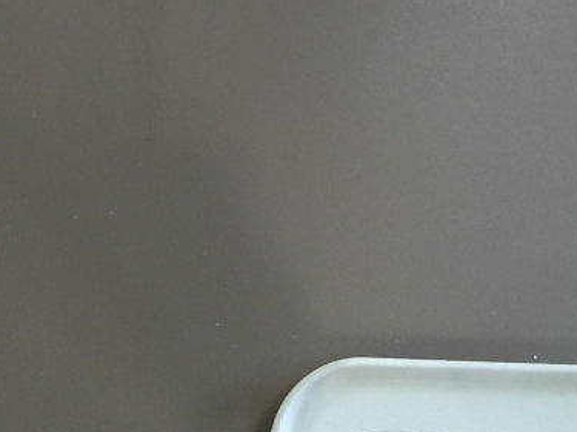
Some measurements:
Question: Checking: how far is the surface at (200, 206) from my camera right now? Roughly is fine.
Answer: 28 centimeters

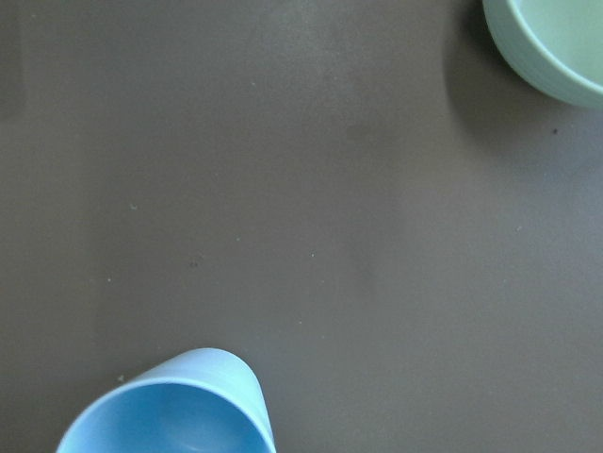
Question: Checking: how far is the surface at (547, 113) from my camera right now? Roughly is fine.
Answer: 24 centimeters

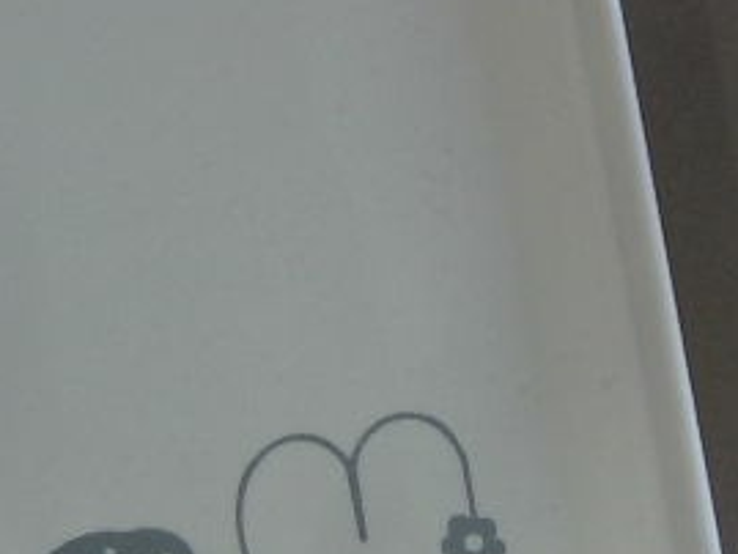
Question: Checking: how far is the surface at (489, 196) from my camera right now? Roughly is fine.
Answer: 22 centimeters

